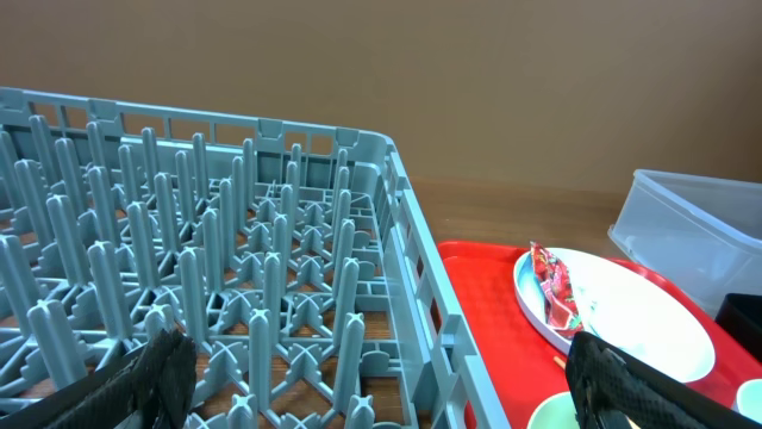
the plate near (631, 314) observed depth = 401 millimetres.
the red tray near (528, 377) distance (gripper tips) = 268 millimetres.
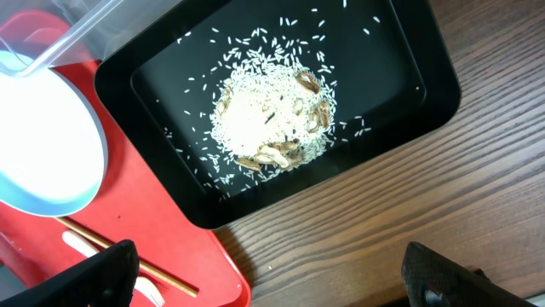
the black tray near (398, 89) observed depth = 252 millimetres.
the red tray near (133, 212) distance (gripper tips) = 294 millimetres.
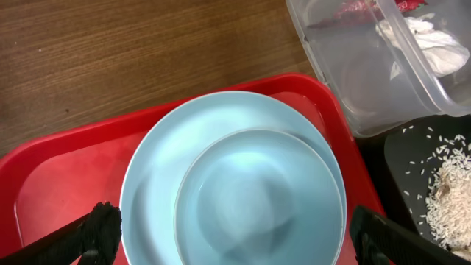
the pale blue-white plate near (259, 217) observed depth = 206 millimetres.
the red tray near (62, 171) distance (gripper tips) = 160 millimetres.
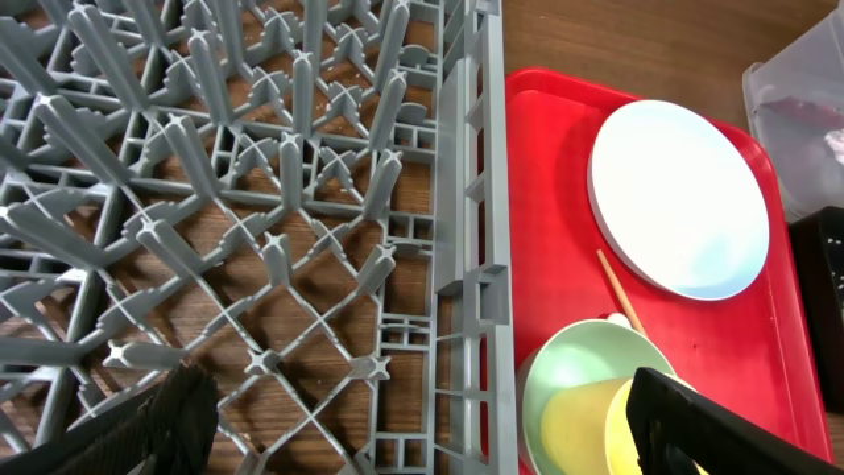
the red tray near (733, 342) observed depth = 358 millimetres.
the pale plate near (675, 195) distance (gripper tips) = 377 millimetres.
